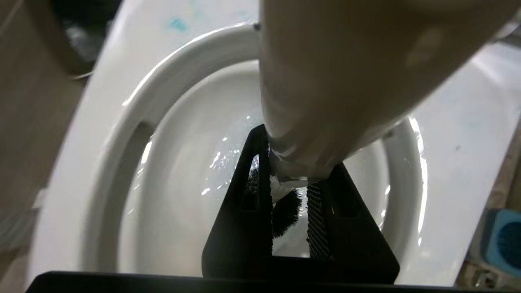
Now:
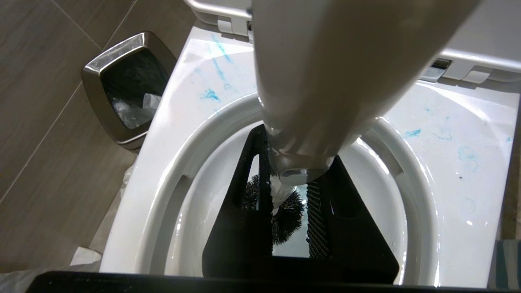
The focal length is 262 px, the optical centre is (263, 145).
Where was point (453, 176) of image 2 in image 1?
[450, 147]
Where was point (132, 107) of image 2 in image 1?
[90, 34]
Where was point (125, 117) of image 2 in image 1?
[80, 47]
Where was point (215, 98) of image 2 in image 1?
[182, 28]
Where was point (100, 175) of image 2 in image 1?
[61, 114]
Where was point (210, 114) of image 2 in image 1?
[175, 48]
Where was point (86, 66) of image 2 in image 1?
out of view
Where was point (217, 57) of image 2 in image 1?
out of view
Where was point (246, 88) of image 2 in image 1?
[222, 18]
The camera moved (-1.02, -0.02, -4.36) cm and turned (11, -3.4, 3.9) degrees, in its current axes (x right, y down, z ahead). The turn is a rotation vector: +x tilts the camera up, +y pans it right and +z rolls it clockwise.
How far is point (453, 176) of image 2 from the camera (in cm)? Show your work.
Match in image 1: (450, 147)
Lens distortion: small
Without the rotation = (450, 147) rotated by (-11, 3.4, -3.9) degrees = (479, 185)
Parallax in x = 479 − 453 = 26 px
Pixels from centre = 479 − 263 = 216 px
Depth = (focal length × move right − pixels from centre × move ahead) / parallax = (262 × (-1.02) − 216 × (-4.36)) / 26 = (-267.24 − (-941.76)) / 26 = 674.52 / 26 = 25.9 cm
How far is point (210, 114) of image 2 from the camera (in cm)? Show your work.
Match in image 1: (175, 48)
Lens distortion: small
Without the rotation = (175, 48) rotated by (-11, 3.4, -3.9) degrees = (191, 108)
Parallax in x = 191 − 210 = -19 px
Pixels from centre = 191 − 263 = -72 px
Depth = (focal length × move right − pixels from centre × move ahead) / parallax = (262 × (-1.02) − (-72) × (-4.36)) / (-19) = (-267.24 − 313.92) / (-19) = -581.16 / (-19) = 30.6 cm
